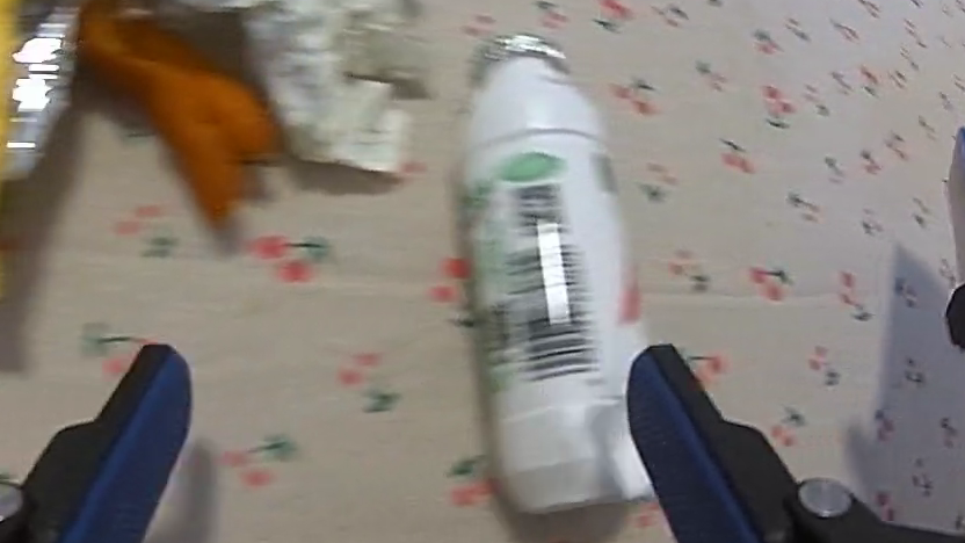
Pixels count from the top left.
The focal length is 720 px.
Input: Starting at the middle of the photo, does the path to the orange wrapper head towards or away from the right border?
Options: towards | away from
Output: away from
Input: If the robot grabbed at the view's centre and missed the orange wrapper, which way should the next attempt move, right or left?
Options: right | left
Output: left
